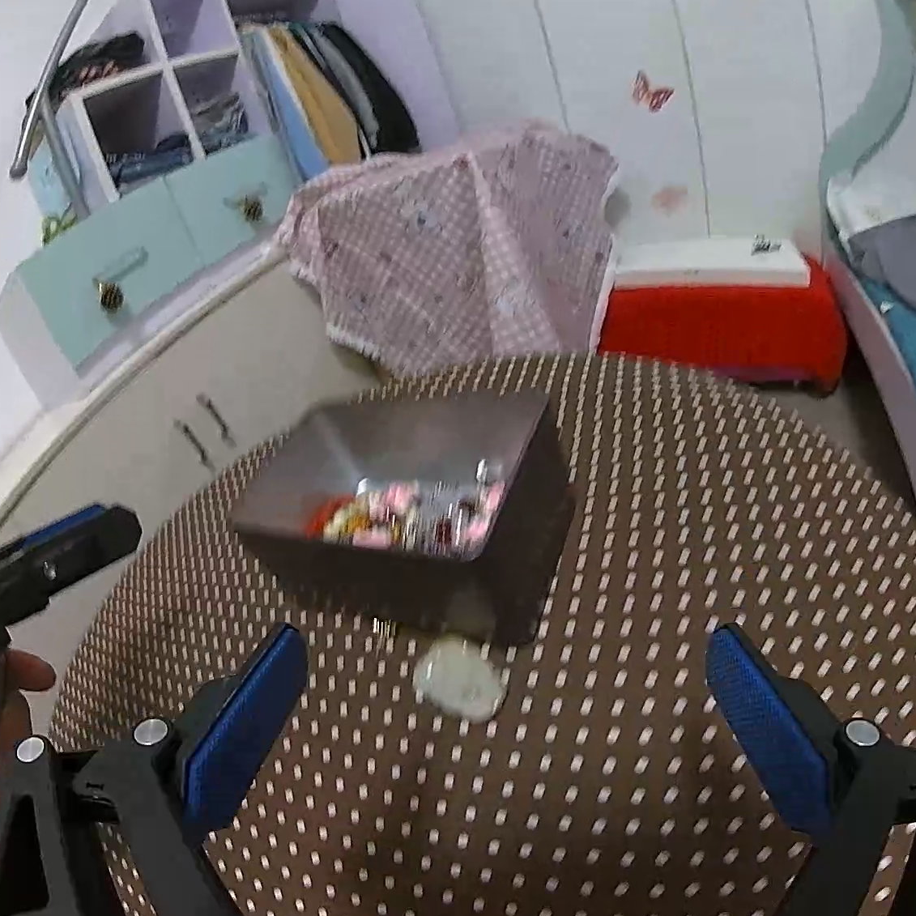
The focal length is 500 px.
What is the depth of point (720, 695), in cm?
10.0
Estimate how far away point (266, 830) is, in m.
0.162
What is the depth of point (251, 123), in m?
0.888
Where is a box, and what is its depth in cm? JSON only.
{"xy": [490, 595], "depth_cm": 17.7}
